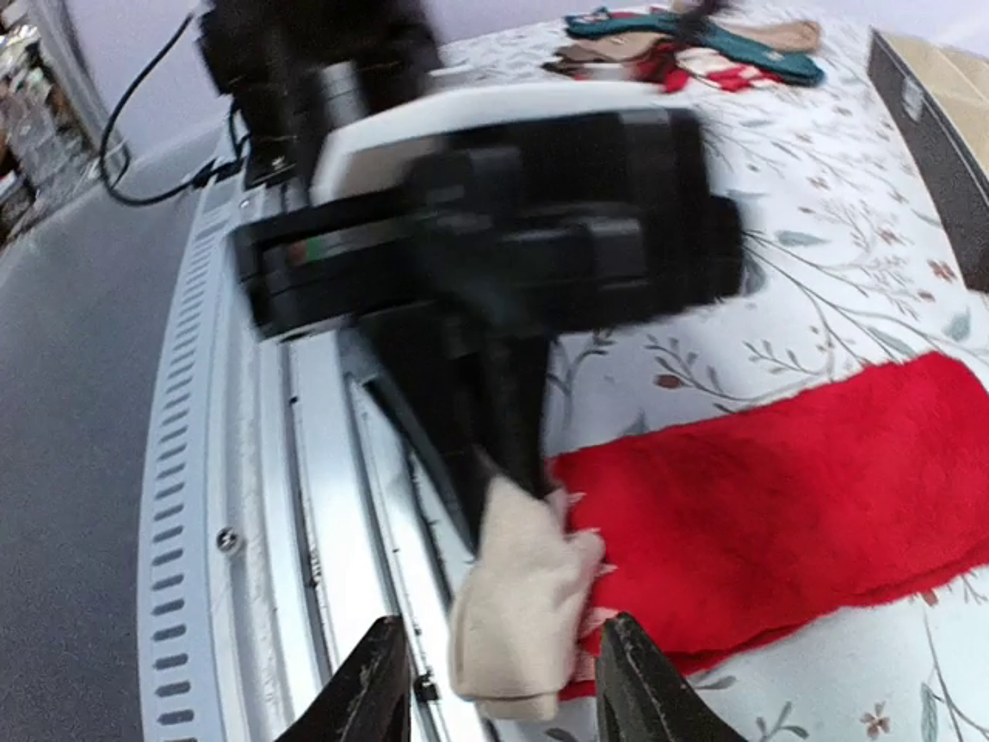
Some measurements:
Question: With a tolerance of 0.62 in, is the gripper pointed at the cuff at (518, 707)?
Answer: nope

